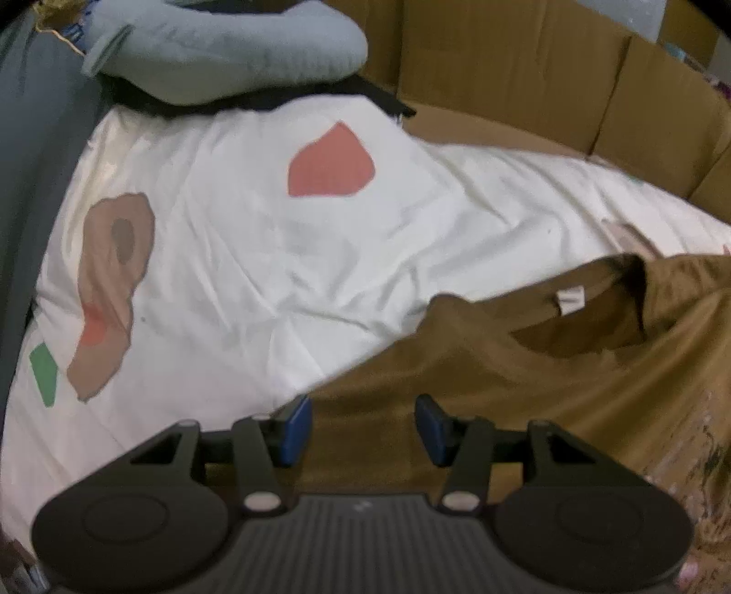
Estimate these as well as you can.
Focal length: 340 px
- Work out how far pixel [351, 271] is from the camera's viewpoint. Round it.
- approx. 0.21 m
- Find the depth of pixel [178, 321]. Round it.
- approx. 0.19 m
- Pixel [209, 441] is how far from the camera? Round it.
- approx. 0.08 m
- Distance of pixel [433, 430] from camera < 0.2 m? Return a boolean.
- true
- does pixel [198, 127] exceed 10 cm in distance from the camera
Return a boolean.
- true
